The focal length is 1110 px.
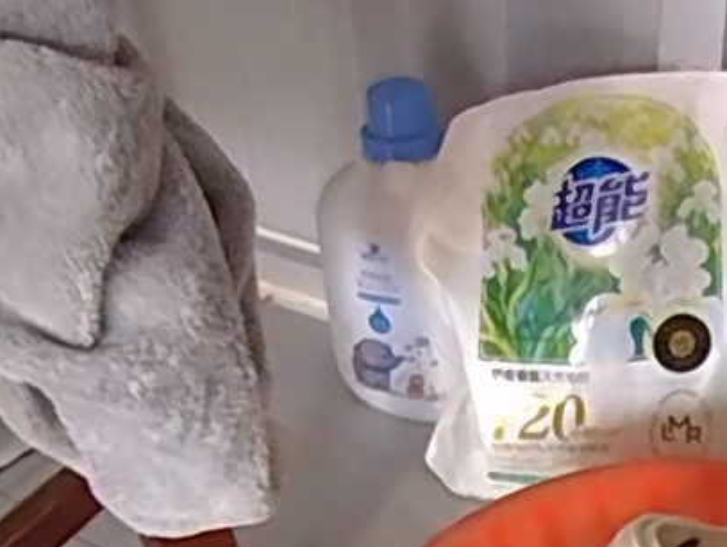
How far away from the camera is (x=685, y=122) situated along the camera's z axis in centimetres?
72.3

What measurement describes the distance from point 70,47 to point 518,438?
51.5 centimetres

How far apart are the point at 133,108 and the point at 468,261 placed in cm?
47.3

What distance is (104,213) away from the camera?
335 mm

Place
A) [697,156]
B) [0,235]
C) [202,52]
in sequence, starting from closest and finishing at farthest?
[0,235]
[697,156]
[202,52]

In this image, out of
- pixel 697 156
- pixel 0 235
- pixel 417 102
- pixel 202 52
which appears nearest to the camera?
pixel 0 235

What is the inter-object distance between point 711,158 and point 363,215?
0.822 ft

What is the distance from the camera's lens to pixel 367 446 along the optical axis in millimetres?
904

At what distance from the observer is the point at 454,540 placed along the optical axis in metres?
0.620

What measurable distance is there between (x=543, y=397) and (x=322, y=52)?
1.407 feet

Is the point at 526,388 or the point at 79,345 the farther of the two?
the point at 526,388

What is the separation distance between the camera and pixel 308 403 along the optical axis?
95.4cm

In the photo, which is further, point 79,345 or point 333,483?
point 333,483

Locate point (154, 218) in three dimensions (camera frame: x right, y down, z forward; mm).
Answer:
(-68, -18, 369)

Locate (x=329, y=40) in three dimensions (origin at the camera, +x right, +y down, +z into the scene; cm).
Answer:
(-3.1, -21.4, 103.1)

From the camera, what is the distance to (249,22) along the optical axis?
98.3 centimetres

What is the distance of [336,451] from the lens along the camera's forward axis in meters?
0.901

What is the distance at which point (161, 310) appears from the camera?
14.01 inches

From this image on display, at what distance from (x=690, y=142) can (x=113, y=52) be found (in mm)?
484

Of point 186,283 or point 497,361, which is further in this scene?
point 497,361

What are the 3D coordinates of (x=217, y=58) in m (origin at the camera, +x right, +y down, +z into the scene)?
(-0.128, -0.189, 0.988)

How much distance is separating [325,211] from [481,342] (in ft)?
0.556

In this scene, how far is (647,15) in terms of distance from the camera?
76.7cm
